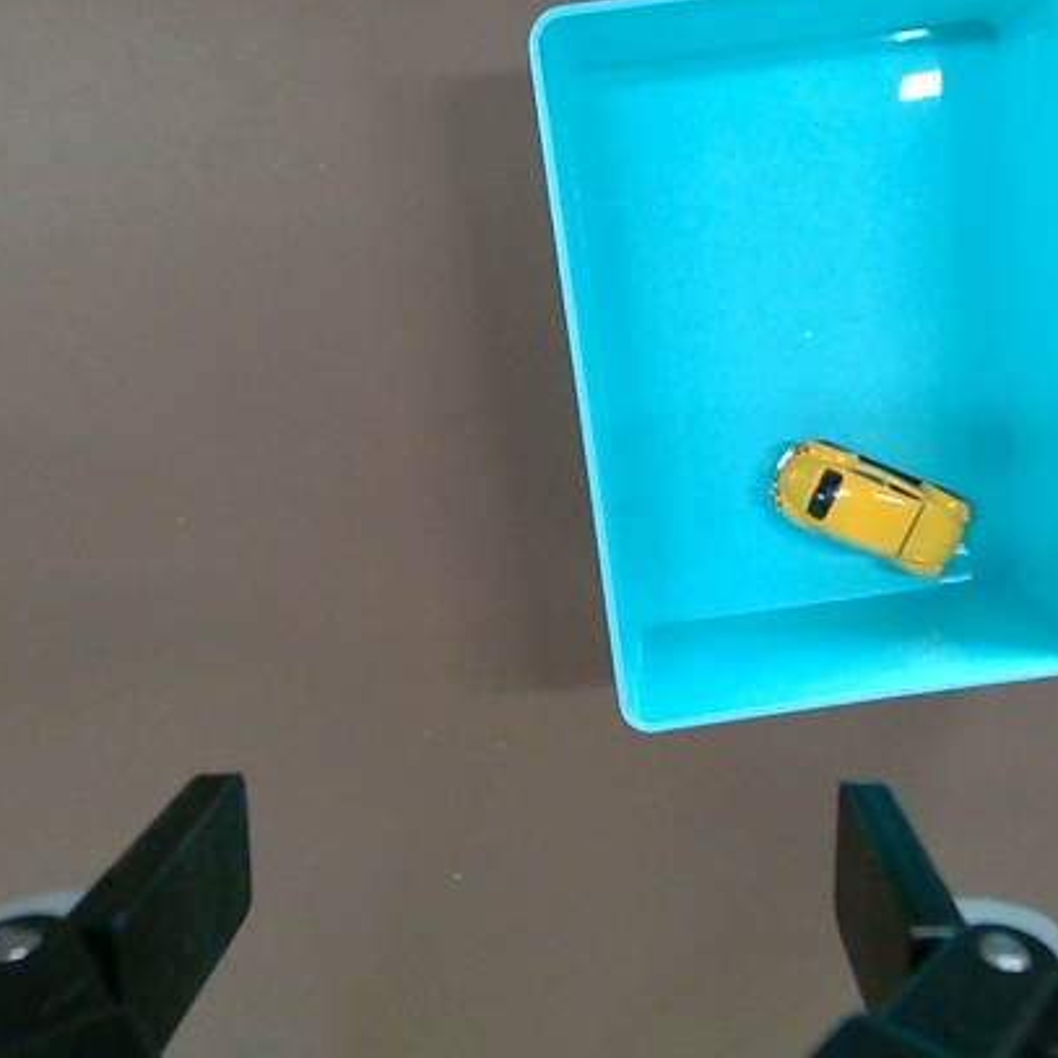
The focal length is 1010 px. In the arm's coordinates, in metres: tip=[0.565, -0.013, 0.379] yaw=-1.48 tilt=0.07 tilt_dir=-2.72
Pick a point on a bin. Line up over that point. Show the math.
Bin: pixel (742, 331)
Spot straight below the gripper: (573, 420)
Error right in the image ~ 0.090 m
Error up in the image ~ 0.047 m
Image right, in the arm's axes = (cos(yaw), sin(yaw)) = (cos(-1.48), sin(-1.48)) = (0.091, -0.996)
Image up, in the arm's axes = (-sin(yaw), cos(yaw)) = (0.996, 0.091)
Move = error right * image right + error up * image up = 0.090 * (0.091, -0.996) + 0.047 * (0.996, 0.091) = (0.055, -0.085) m
Target = tip + move = (0.565, -0.013) + (0.055, -0.085) = (0.620, -0.098) m
Distance to move = sqrt(0.055**2 + (-0.085)**2) = 0.101 m
Lined up already (within 0.02 m)? 0.101 >= 0.02, so no
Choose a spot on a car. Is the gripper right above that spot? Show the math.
Car: pixel (869, 508)
Spot straight below the gripper: (573, 420)
Error right in the image ~ 0.152 m
Error up in the image ~ -0.042 m
Image right, in the arm's axes = (cos(yaw), sin(yaw)) = (cos(-1.48), sin(-1.48)) = (0.091, -0.996)
Image up, in the arm's axes = (-sin(yaw), cos(yaw)) = (0.996, 0.091)
Move = error right * image right + error up * image up = 0.152 * (0.091, -0.996) + (-0.042) * (0.996, 0.091) = (-0.028, -0.155) m
Target = tip + move = (0.565, -0.013) + (-0.028, -0.155) = (0.537, -0.168) m
Distance to move = sqrt((-0.028)**2 + (-0.155)**2) = 0.158 m
Lined up (within 0.02 m)? 0.158 >= 0.02, so no
